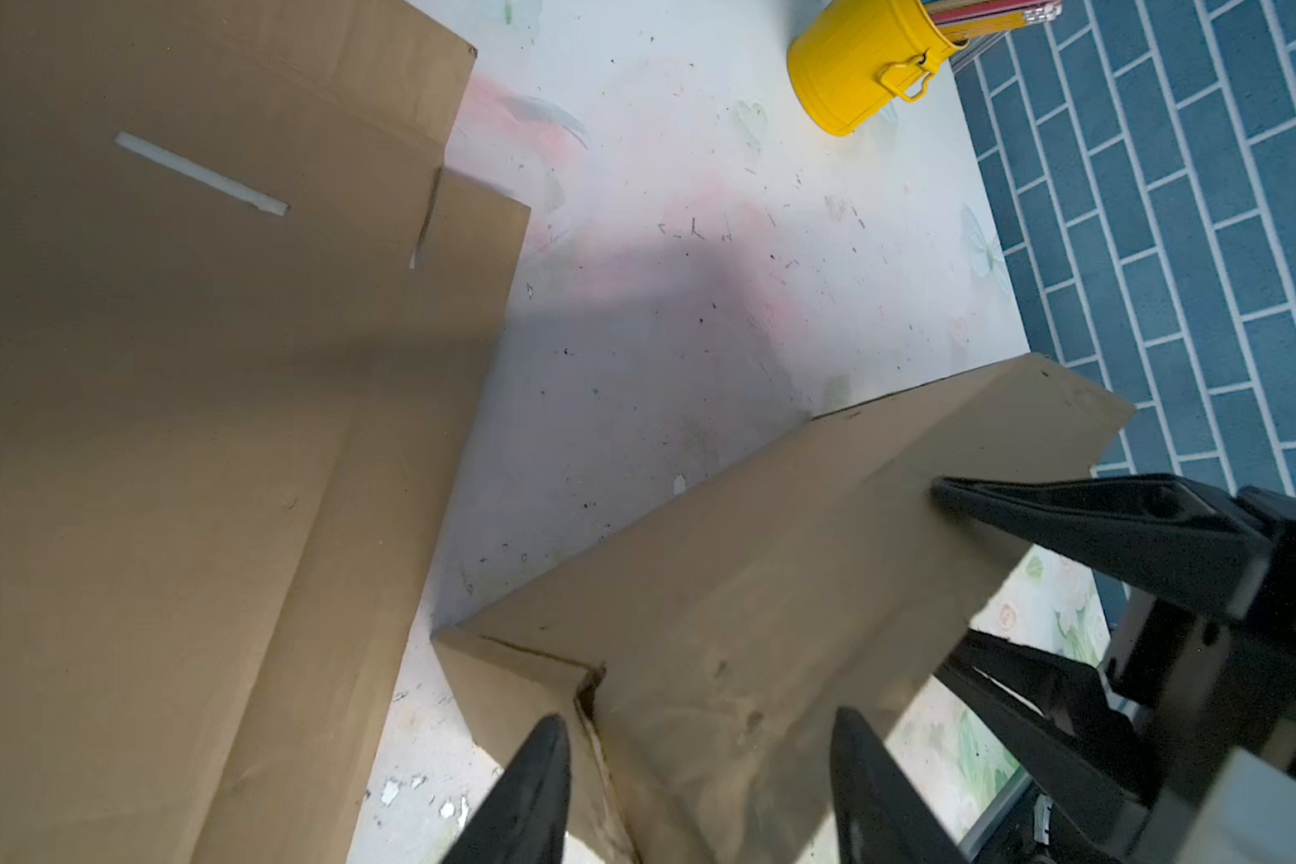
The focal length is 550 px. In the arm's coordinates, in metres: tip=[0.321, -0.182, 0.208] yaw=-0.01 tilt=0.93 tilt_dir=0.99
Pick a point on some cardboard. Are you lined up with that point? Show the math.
Cardboard: at (791, 593)
Going straight down, the gripper lands at: (585, 700)
Offset right in the image ~ 0.057 m
Offset up in the image ~ 0.021 m
Image right, in the arm's axes = (cos(yaw), sin(yaw)) = (cos(-0.01), sin(-0.01)) = (1.000, -0.010)
Image up, in the arm's axes = (-sin(yaw), cos(yaw)) = (0.010, 1.000)
Move = offset right * image right + offset up * image up = 0.057 * (1.000, -0.010) + 0.021 * (0.010, 1.000) = (0.057, 0.020) m
Target = tip + move = (0.321, -0.182) + (0.057, 0.020) = (0.378, -0.162) m
Length of the move = sqrt(0.057**2 + 0.020**2) = 0.060 m
Lined up (within 0.02 m)? 0.060 >= 0.02, so no
